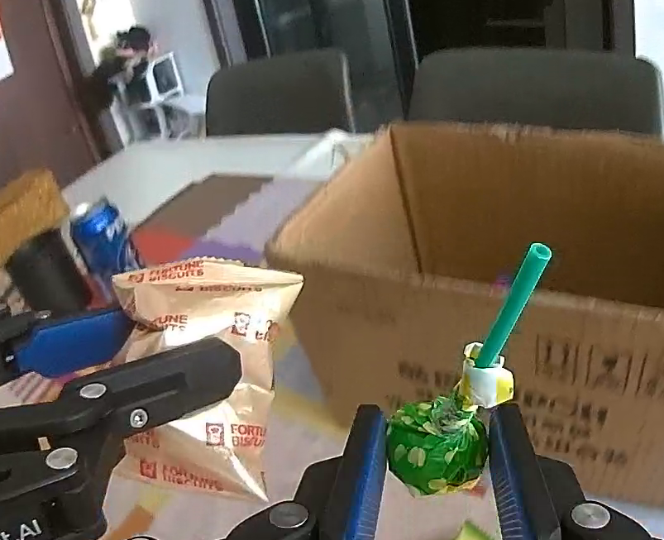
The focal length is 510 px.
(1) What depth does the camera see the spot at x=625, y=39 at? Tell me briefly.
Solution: Approximately 1042 mm.
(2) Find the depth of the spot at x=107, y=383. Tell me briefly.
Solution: The spot at x=107, y=383 sits about 109 mm away.
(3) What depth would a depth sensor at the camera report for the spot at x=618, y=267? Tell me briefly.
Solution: It's roughly 295 mm from the lens.
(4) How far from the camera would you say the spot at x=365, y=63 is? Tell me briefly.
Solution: About 1728 mm.
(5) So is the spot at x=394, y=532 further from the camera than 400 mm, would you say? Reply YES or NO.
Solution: NO.
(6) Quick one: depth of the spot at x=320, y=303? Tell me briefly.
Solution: Somewhere near 244 mm.
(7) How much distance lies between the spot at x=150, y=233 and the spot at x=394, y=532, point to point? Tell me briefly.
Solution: Just about 553 mm.
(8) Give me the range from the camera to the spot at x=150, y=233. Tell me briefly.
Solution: The spot at x=150, y=233 sits about 688 mm away.
